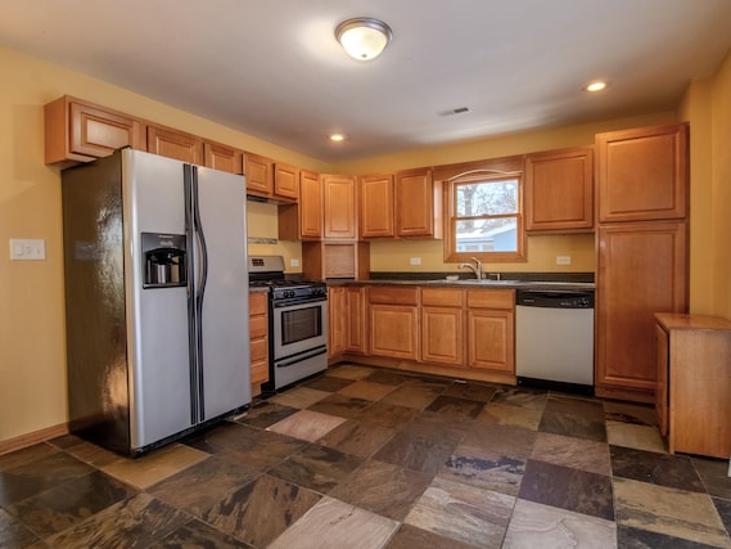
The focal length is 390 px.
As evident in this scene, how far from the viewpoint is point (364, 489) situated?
1914mm

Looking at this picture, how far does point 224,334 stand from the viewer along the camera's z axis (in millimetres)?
2697

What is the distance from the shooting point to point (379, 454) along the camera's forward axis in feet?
7.43

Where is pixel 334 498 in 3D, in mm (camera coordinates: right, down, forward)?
(-144, 1056, 1841)

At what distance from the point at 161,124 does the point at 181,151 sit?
10.8 inches

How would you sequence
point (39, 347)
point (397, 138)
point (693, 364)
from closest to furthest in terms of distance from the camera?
point (693, 364) → point (39, 347) → point (397, 138)

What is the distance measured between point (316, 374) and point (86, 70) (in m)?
3.03

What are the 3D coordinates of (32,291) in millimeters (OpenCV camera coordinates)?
(-2095, 105, 2485)

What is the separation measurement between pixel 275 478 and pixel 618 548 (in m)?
1.53

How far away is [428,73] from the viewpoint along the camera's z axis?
107 inches

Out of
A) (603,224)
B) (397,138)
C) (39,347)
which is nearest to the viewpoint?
(39,347)

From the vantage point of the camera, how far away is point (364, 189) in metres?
4.51

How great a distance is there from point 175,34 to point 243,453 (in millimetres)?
2449

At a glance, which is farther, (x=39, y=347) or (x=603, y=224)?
(x=603, y=224)

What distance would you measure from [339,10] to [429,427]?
100 inches

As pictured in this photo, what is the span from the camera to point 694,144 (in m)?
2.77

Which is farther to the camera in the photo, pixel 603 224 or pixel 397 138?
pixel 397 138

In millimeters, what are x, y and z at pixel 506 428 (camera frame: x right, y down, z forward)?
(950, 1033, 2593)

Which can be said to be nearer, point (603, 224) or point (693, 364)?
point (693, 364)

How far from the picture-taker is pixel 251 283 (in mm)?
3678

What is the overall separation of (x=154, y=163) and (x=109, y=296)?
2.70ft

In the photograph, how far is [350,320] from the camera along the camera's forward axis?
432 cm

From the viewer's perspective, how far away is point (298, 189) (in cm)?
412
